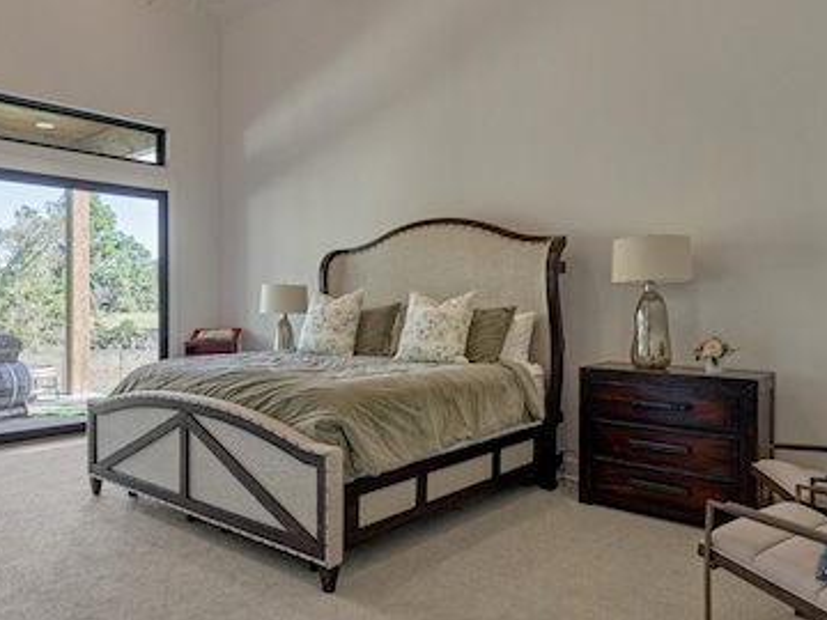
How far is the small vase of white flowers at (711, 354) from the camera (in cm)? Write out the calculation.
Edges: (693, 348), (735, 348)
Physical span ~ 23.2 cm
Apparent span = 735 - 693 = 42 px
Focal length ~ 660 px
Depth = focal length * physical span / apparent span = 660 * 23.2 / 42 = 364.6 cm
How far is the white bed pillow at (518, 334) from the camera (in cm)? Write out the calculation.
Edges: (526, 311), (517, 363)
Physical span ~ 35.1 cm
Apparent span = sqrt((526 - 517)**2 + (363 - 311)**2) = 53 px
Depth = focal length * physical span / apparent span = 660 * 35.1 / 53 = 437.1 cm
